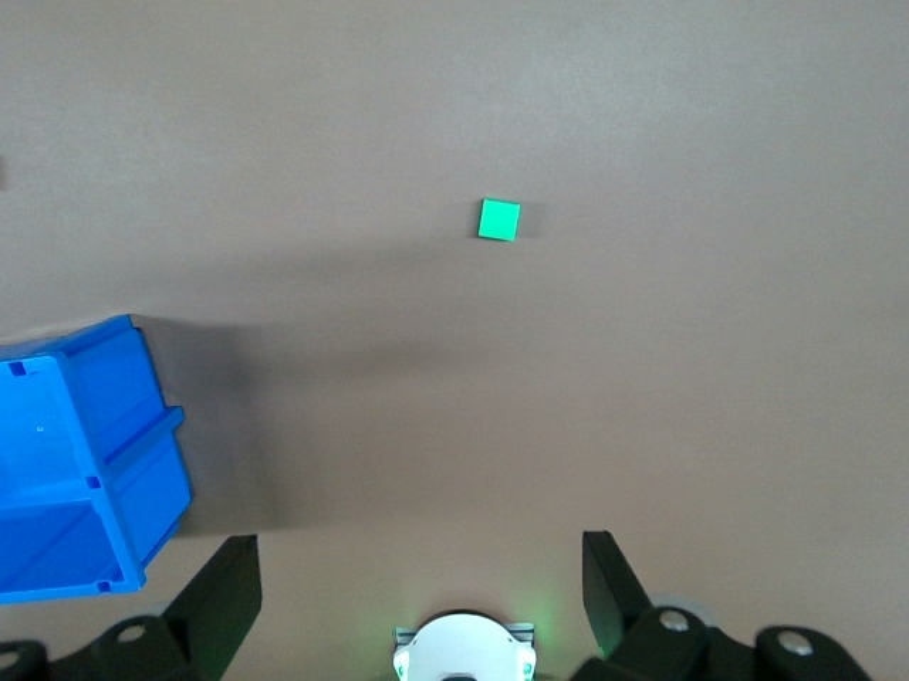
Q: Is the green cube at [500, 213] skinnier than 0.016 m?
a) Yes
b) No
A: b
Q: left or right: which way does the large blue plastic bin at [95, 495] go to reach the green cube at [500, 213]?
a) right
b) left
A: a
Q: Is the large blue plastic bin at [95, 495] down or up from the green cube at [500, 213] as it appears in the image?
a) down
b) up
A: a
